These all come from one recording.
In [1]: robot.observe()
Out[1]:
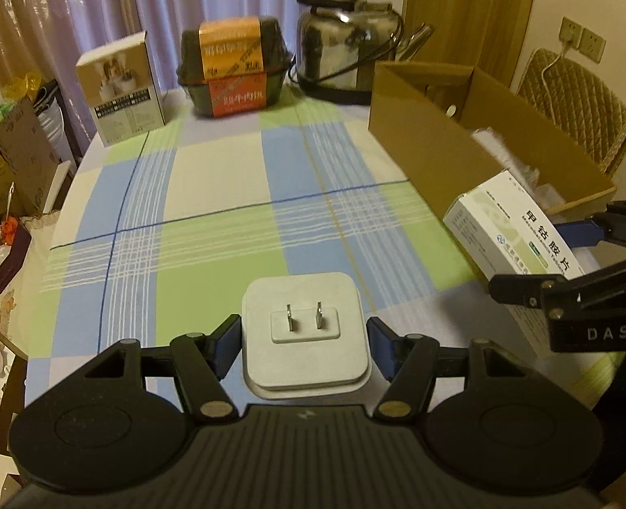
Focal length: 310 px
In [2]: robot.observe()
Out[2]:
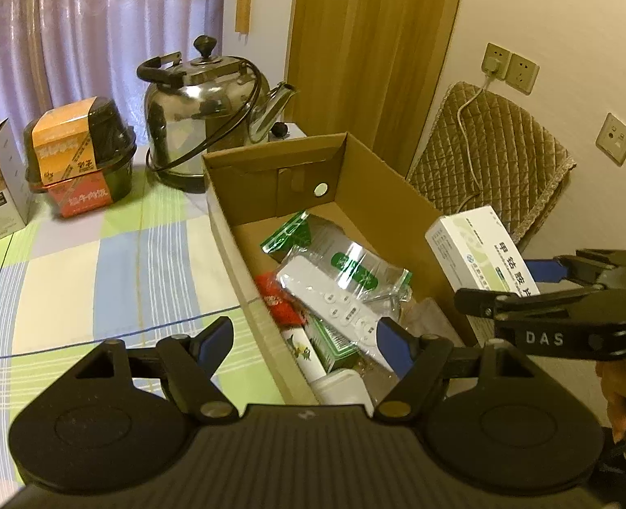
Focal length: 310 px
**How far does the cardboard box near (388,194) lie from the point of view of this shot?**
0.381 meters

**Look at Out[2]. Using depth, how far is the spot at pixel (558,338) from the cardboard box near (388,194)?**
0.302 meters

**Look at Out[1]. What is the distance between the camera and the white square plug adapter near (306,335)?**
0.128 meters

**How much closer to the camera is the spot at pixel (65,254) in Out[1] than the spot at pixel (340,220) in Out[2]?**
0.158 meters

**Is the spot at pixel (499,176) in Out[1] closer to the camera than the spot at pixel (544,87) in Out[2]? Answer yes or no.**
yes

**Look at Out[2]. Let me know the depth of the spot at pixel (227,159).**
0.353 meters

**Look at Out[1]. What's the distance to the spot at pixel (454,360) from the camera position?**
0.087 meters

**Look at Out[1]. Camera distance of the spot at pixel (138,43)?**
0.353 meters

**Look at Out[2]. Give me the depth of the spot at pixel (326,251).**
0.363 meters

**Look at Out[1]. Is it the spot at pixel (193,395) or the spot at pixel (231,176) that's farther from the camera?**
the spot at pixel (231,176)

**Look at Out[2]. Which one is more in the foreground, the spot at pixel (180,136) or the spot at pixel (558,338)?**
the spot at pixel (558,338)

